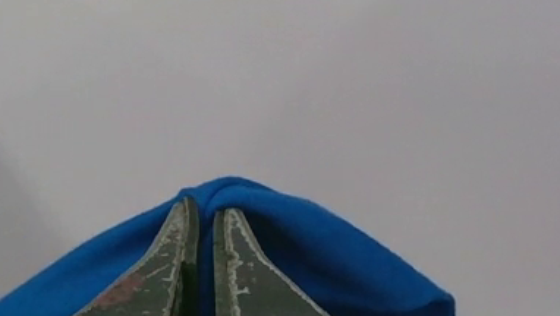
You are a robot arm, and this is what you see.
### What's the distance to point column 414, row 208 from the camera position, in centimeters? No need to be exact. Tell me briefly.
The depth of point column 414, row 208 is 79 centimeters.

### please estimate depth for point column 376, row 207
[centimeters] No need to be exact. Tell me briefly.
From the lens, point column 376, row 207 is about 80 centimeters away.

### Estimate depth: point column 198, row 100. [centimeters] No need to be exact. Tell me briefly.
Relative to the camera, point column 198, row 100 sits at a depth of 79 centimeters.

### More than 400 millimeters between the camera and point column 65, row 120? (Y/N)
Y

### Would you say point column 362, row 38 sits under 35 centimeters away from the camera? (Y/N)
N

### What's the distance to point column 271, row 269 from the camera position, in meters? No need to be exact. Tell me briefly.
The estimated depth of point column 271, row 269 from the camera is 0.10 meters.

